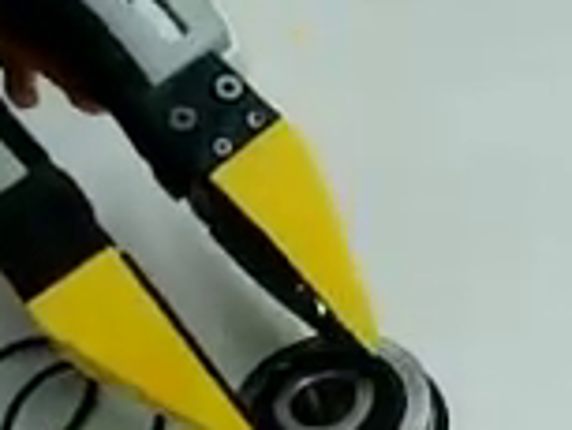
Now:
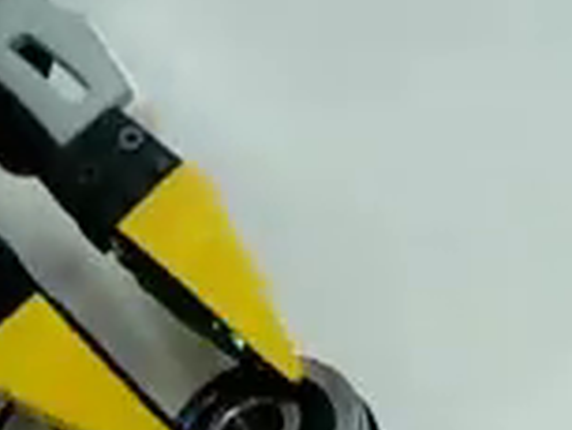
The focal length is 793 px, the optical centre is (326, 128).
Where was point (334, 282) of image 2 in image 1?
[390, 294]
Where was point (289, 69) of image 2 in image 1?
[349, 64]
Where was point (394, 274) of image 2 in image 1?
[453, 294]
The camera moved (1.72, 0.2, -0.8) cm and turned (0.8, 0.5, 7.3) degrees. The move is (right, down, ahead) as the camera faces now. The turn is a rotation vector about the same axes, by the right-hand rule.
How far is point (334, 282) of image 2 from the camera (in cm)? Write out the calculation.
Match in image 1: (390, 294)
Lens distortion: small
With the camera's turn undone = (390, 294) rotated by (-0.8, -0.5, -7.3) degrees = (405, 296)
Shift in x = 405 − 334 = 71 px
Pixels from centre = 405 − 326 = 79 px
Depth = (focal length × move right − pixels from centre × move ahead) ÷ shift = (793 × 1.72 − 79 × (-0.8)) ÷ 71 = (1363.96 − (-63.2)) ÷ 71 = 1427.16 ÷ 71 = 20.1 cm
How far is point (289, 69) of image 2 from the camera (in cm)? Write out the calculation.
Match in image 1: (349, 64)
Lens distortion: small
With the camera's turn undone = (349, 64) rotated by (-0.8, -0.5, -7.3) degrees = (334, 73)
Shift in x = 334 − 289 = 45 px
Pixels from centre = 334 − 326 = 8 px
Depth = (focal length × move right − pixels from centre × move ahead) ÷ shift = (793 × 1.72 − 8 × (-0.8)) ÷ 45 = (1363.96 − (-6.4)) ÷ 45 = 1370.36 ÷ 45 = 30.5 cm
